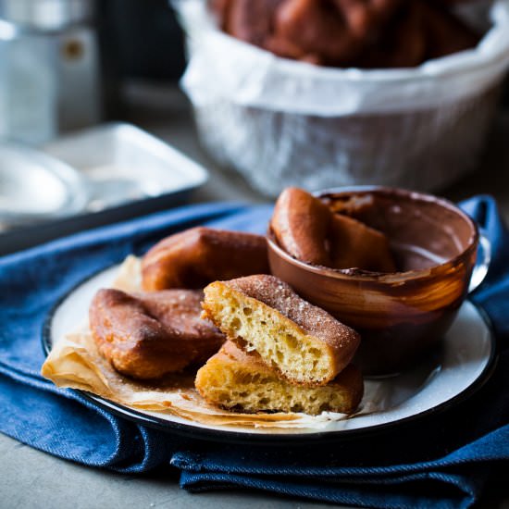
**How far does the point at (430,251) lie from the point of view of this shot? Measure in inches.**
From the viewpoint of this photo, the point at (430,251) is 28.8 inches away.

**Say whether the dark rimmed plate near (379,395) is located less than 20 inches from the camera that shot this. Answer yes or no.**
No.

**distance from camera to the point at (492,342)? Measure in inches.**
The range from the camera to the point at (492,342) is 27.6 inches.

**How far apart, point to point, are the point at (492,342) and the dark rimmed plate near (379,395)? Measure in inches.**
Measured in 3D, the distance from the point at (492,342) to the dark rimmed plate near (379,395) is 3.0 inches.

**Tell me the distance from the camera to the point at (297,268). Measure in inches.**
Measured from the camera, the point at (297,268) is 26.0 inches away.

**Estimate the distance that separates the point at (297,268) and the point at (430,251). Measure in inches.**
The point at (430,251) lies at a distance from the point at (297,268) of about 4.2 inches.

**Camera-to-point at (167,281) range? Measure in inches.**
The point at (167,281) sits 28.6 inches from the camera.

